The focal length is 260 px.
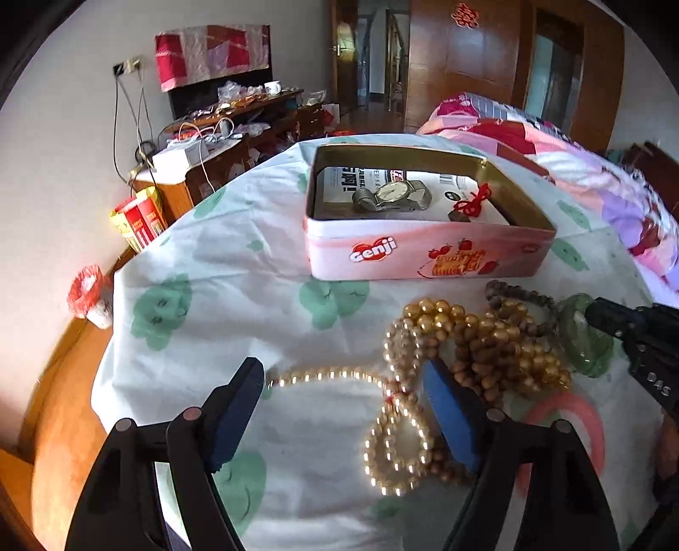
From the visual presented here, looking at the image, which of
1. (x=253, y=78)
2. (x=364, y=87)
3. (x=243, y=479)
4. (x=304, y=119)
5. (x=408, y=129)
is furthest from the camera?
(x=364, y=87)

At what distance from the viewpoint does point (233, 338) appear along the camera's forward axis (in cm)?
13.8

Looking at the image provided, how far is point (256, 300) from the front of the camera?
0.528 ft

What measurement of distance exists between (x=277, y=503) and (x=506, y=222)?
0.289 meters

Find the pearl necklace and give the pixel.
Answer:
(395, 428)

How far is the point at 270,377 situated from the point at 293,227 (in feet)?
0.434

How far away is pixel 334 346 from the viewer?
0.146 meters

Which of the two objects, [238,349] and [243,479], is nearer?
[243,479]

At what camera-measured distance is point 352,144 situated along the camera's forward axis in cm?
24.2

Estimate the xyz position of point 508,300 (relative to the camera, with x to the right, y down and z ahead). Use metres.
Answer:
(0.119, 0.006, 0.160)

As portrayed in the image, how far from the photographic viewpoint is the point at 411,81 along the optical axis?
2186 mm

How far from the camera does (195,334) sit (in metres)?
0.133

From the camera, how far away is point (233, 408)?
0.076 meters

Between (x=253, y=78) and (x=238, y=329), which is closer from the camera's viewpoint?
(x=238, y=329)

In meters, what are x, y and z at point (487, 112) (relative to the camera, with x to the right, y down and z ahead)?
(0.735, -0.908, 0.928)

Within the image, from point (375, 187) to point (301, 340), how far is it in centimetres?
19.1

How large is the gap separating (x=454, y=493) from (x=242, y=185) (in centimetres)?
32.0

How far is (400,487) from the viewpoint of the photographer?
0.092m
